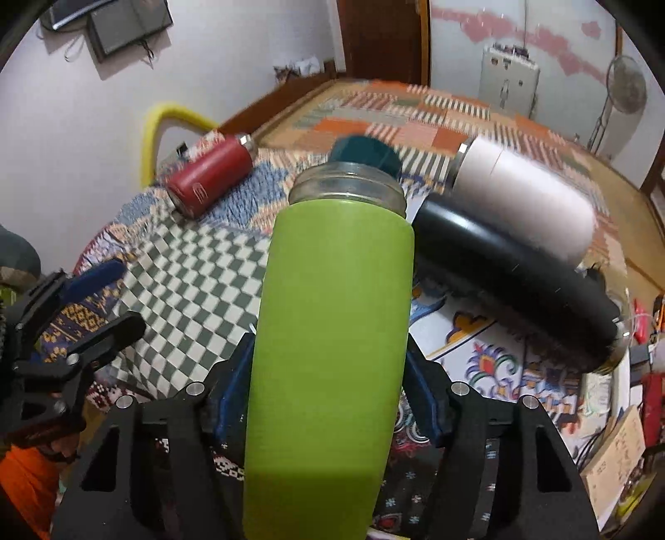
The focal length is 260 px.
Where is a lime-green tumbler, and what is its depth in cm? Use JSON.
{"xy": [336, 298], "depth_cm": 8.5}
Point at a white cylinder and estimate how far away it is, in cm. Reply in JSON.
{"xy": [509, 190], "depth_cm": 14.9}
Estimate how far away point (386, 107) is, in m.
0.786
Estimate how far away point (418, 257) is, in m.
0.167
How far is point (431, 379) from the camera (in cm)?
8.0
